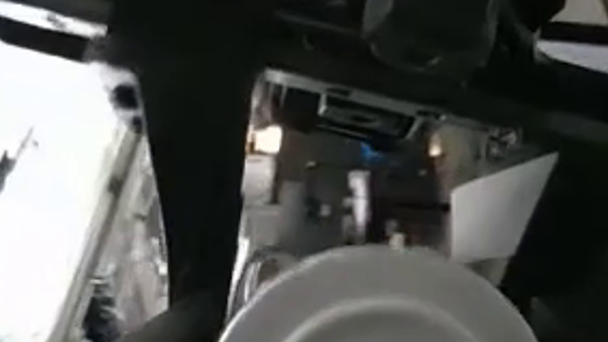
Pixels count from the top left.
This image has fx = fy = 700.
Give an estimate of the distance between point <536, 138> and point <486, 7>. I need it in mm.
Looks like 29 millimetres.

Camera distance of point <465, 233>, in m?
That's 0.153 metres.

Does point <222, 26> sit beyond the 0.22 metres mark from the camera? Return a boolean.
false

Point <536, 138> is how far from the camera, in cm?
13.0 centimetres from the camera.

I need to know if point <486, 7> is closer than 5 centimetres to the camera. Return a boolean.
false

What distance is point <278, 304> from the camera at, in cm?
Depth: 7.9 centimetres.

